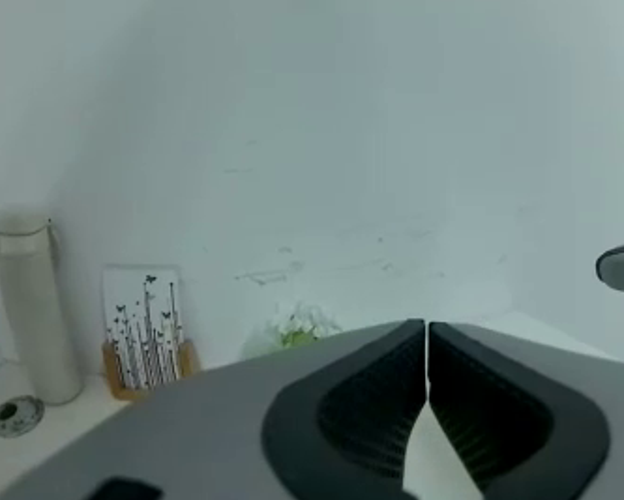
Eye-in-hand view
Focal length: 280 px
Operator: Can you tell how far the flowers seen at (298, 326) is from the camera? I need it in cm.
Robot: 36.6
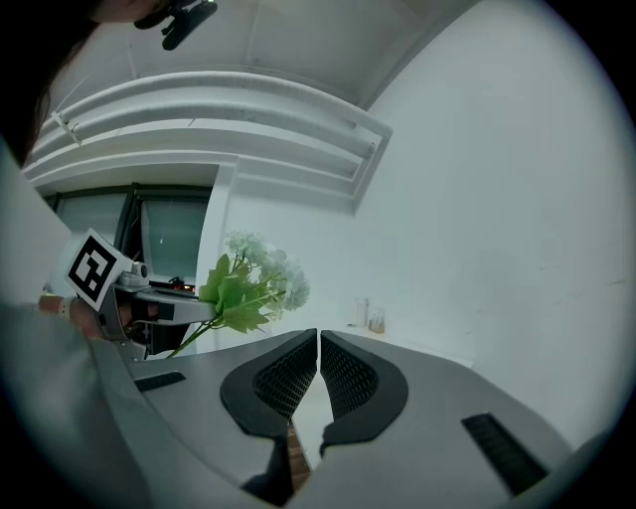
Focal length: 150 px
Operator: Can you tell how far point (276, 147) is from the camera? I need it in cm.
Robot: 94.0
